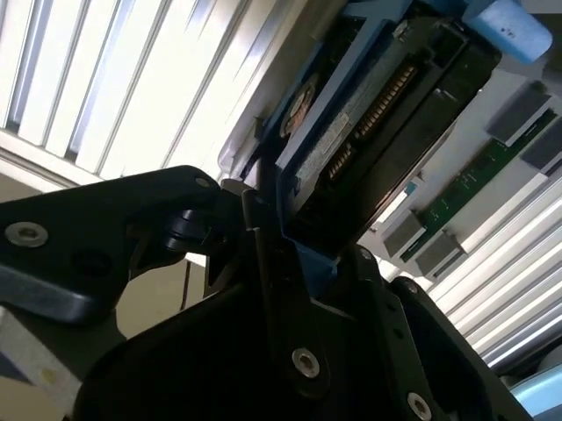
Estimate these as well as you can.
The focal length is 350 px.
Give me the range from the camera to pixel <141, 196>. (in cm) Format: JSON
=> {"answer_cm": 9.1}
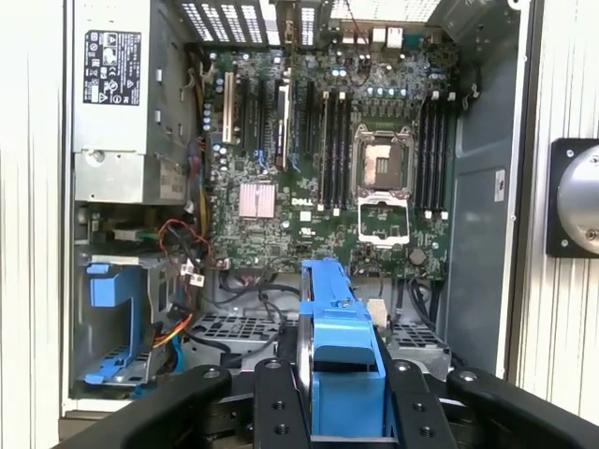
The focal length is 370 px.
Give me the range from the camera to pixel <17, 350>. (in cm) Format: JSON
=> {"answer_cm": 34.2}
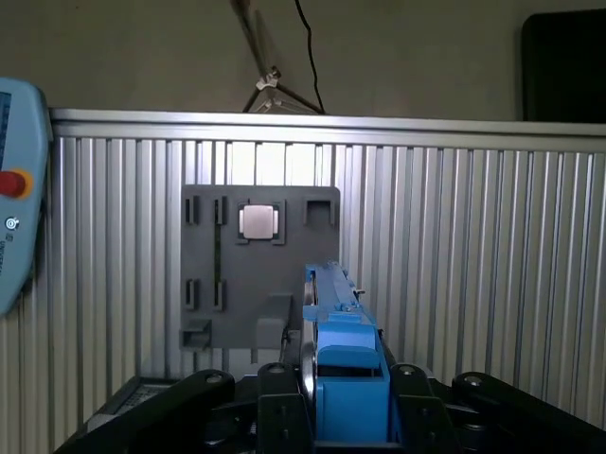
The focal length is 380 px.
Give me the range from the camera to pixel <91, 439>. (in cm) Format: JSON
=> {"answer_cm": 8.2}
